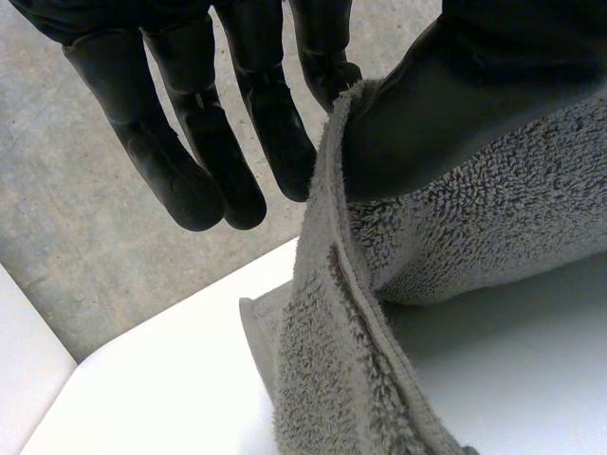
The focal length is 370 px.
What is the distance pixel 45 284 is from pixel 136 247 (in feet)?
0.460

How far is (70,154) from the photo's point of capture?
1.777ft

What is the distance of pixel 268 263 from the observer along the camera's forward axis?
58.1 centimetres

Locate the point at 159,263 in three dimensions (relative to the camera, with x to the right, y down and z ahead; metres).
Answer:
(-0.233, 0.054, 0.598)

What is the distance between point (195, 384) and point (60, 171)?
1.286ft

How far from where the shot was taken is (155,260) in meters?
0.596

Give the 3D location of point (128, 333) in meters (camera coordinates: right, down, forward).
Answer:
(-0.279, 0.163, 0.588)

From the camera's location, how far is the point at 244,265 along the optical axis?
24.74 inches

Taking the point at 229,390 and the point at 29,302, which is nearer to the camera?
the point at 229,390

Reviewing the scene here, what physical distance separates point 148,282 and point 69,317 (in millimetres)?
127

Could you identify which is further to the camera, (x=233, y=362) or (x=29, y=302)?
(x=29, y=302)

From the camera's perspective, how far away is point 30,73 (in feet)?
1.683

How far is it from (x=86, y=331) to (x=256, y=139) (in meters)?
0.407

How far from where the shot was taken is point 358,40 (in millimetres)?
627

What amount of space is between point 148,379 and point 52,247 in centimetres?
28.6

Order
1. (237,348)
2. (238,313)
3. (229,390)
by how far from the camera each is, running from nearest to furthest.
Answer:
1. (229,390)
2. (237,348)
3. (238,313)

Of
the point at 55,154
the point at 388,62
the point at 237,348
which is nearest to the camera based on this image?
the point at 237,348

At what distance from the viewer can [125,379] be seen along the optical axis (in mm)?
439

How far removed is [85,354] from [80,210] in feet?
0.747

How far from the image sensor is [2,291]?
1.662 feet

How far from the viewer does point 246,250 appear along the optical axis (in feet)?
2.069

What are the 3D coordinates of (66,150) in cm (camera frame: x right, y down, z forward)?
(-34.7, -11.8, 54.0)
